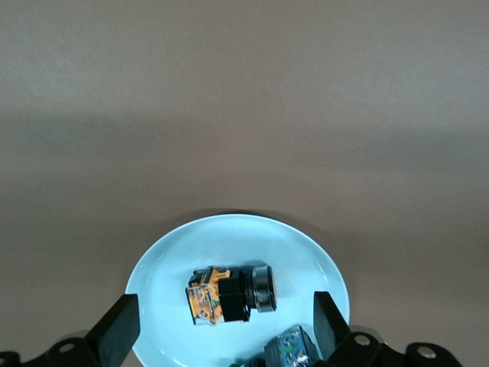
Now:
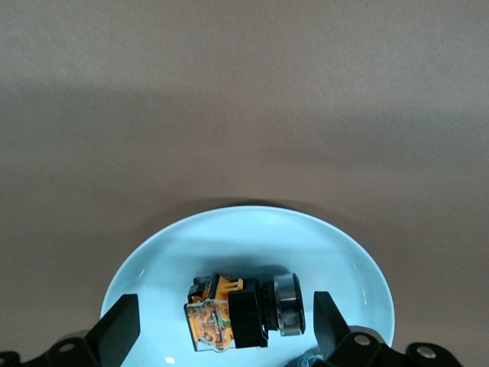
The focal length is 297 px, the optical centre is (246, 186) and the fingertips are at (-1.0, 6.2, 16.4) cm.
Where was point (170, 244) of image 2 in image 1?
[175, 244]
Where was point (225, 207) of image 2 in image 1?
[216, 215]
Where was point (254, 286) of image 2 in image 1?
[237, 274]
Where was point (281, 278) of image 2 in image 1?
[258, 269]
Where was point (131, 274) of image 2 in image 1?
[146, 266]
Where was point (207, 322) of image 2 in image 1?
[202, 301]
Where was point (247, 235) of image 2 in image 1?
[233, 236]
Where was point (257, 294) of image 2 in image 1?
[240, 281]
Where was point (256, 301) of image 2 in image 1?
[239, 285]
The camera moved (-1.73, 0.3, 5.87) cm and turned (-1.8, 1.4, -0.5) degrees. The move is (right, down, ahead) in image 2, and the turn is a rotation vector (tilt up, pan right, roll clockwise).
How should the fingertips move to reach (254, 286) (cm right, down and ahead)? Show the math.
In image 1: (237, 274)
Lens distortion: small
Corrected for the turn = (237, 274) rotated by (1.8, -1.4, 0.5) degrees = (229, 264)
Parallax in x = 229 - 254 = -25 px
Pixels from centre = 229 - 246 = -17 px
Depth = (focal length · move right - pixels from centre · move ahead) / parallax = (297 · (-1.73) - (-17) · 5.87) / (-25) = (-513.81 - (-99.79)) / (-25) = -414.02 / (-25) = 16.6 cm
Right of the camera = (x - centre x) · depth / focal length = (254 - 246) · 16.6 / 297 = 0.4 cm
Down from the camera = (y - centre y) · depth / focal length = (286 - 186) · 16.6 / 297 = 5.6 cm
From the fingertips = (right, down, depth) - fingertips = (0.4, 5.6, 16.6) - (-1.0, 6.2, 16.4) = (1.4, -0.6, 0.2) cm
Between the fingers? yes
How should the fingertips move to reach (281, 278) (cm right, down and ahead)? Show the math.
In image 1: (258, 269)
Lens distortion: small
Corrected for the turn = (258, 269) rotated by (1.8, -1.4, 0.5) degrees = (250, 259)
Parallax in x = 250 - 281 = -31 px
Pixels from centre = 250 - 246 = 4 px
Depth = (focal length · move right - pixels from centre · move ahead) / parallax = (297 · (-1.73) - 4 · 5.87) / (-31) = (-513.81 - 23.48) / (-31) = -537.29 / (-31) = 17.3 cm
Right of the camera = (x - centre x) · depth / focal length = (281 - 246) · 17.3 / 297 = 2.0 cm
Down from the camera = (y - centre y) · depth / focal length = (278 - 186) · 17.3 / 297 = 5.4 cm
From the fingertips = (right, down, depth) - fingertips = (2.0, 5.4, 17.3) - (-1.0, 6.2, 16.4) = (3.0, -0.8, 0.9) cm
Between the fingers? maybe
